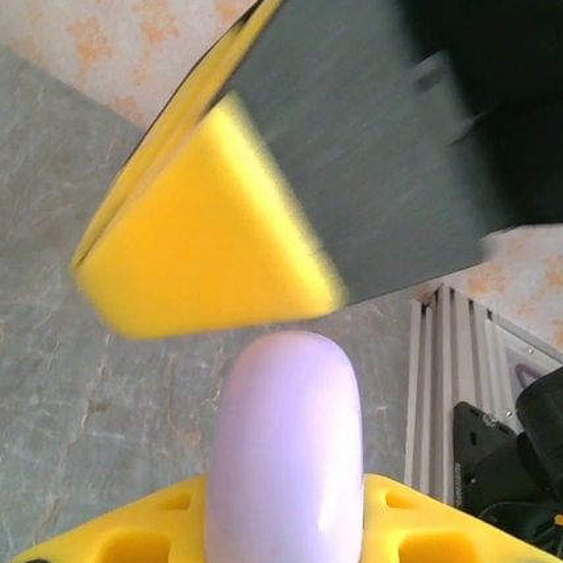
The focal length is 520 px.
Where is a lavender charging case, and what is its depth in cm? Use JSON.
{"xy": [284, 472], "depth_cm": 6.0}
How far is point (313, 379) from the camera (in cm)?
6.9
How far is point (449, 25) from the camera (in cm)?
8.5
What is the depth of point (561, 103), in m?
0.084
